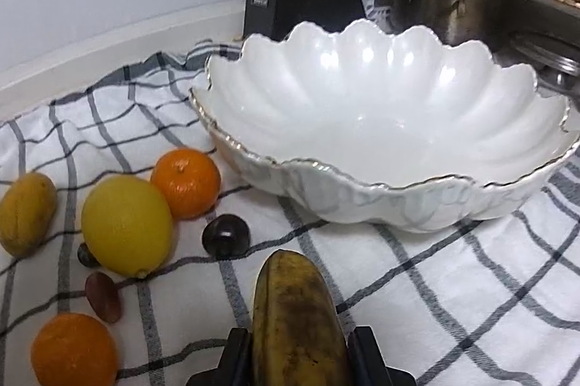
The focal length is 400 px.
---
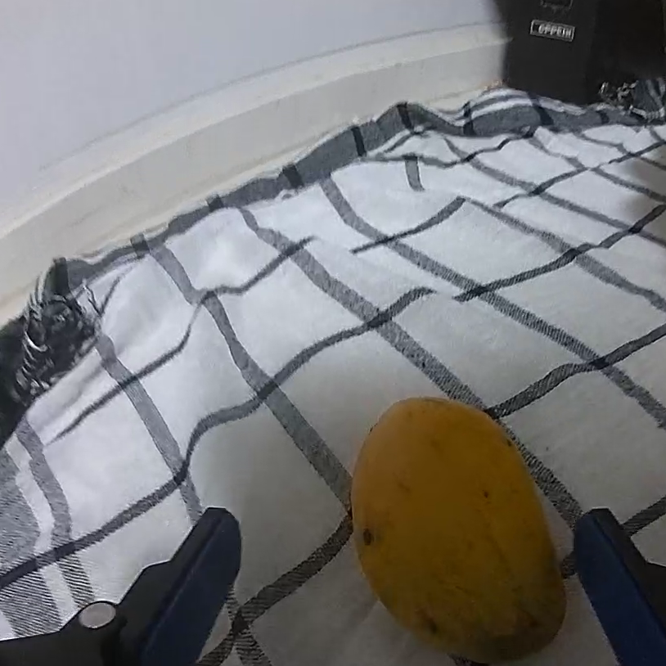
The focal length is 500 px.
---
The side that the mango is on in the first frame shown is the left.
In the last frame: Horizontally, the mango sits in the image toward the right.
